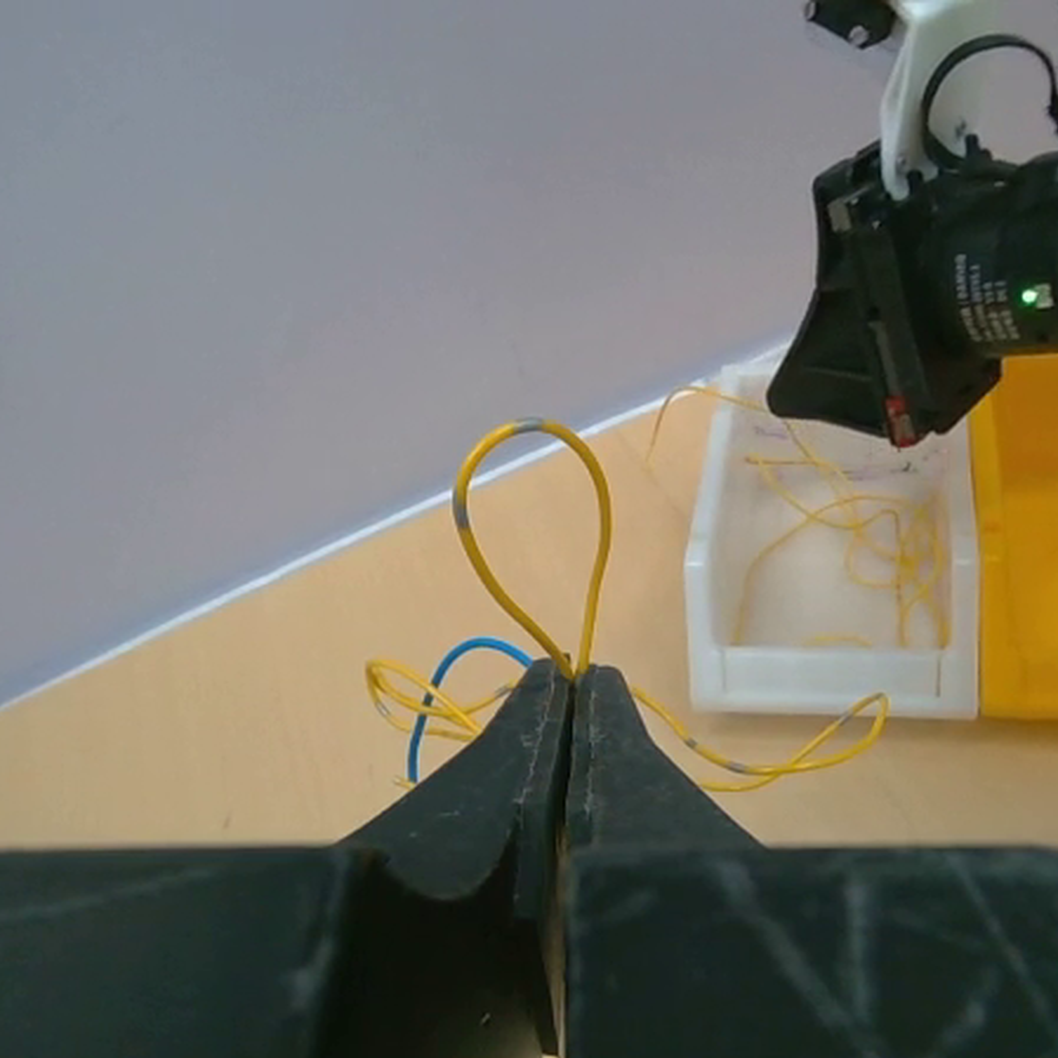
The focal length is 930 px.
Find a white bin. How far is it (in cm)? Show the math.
Location: (799, 660)
Edges: (687, 556), (976, 565)
Apparent span = √((976 - 687)² + (565 - 556)²) = 289 px
Actual span ≈ 12.0 cm
Distance from the camera = focal length × actual span / apparent span = 930 × 12.0 / 289 = 38.6 cm
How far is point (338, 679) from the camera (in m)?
0.508
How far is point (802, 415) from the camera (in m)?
0.402
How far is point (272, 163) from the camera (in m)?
0.438
